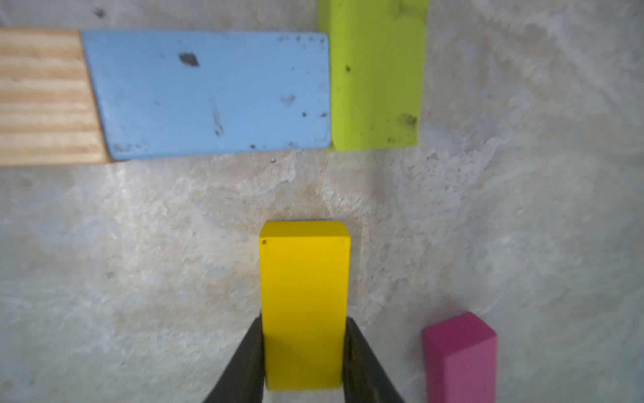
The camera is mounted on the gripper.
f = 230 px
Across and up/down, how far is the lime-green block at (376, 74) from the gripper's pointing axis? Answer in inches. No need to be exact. Right by 1 inch, up by 4 inches
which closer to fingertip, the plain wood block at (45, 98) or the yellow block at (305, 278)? The yellow block
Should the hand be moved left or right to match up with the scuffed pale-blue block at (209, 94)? Left
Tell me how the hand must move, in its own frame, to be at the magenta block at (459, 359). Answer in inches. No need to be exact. Right by 3 inches, down by 1 inch and forward by 0 inches
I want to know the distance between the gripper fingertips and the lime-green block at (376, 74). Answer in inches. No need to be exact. Approximately 4 inches
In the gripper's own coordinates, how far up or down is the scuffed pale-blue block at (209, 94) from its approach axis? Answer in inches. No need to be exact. Up by 3 inches
